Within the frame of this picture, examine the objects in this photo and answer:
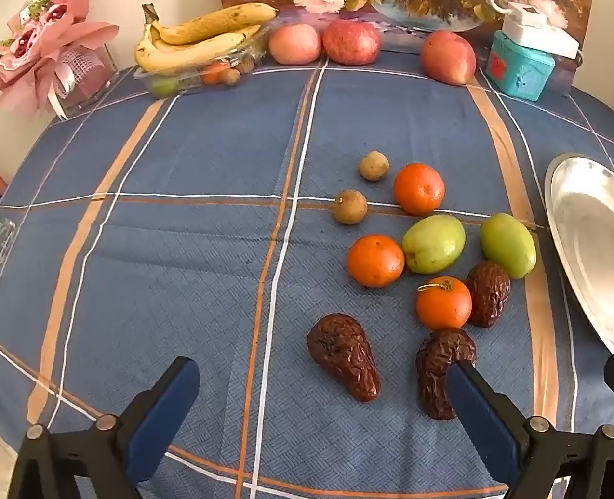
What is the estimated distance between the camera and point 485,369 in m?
0.157

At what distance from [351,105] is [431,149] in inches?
3.86

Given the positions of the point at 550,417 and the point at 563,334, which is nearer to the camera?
the point at 550,417

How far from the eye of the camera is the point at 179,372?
8.7 centimetres

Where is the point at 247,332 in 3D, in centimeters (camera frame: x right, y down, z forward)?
(-4.0, 5.4, 18.8)

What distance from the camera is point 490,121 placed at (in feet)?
0.851

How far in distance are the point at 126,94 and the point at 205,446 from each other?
53.5cm

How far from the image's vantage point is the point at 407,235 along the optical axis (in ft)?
0.595

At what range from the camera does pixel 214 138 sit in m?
0.286

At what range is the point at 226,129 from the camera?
291 mm

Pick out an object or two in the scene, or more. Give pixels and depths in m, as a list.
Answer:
- orange (443, 303): 0.158 m
- blue checked tablecloth (199, 270): 0.213 m

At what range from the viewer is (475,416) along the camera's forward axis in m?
0.072

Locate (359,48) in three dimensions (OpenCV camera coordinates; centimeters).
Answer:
(6.3, -25.8, 30.9)

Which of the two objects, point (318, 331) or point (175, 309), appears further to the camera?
point (175, 309)

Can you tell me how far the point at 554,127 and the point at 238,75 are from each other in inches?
16.55

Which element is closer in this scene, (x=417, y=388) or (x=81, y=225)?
(x=417, y=388)

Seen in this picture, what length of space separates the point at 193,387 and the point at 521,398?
200mm

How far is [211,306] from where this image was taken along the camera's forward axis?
0.651 feet
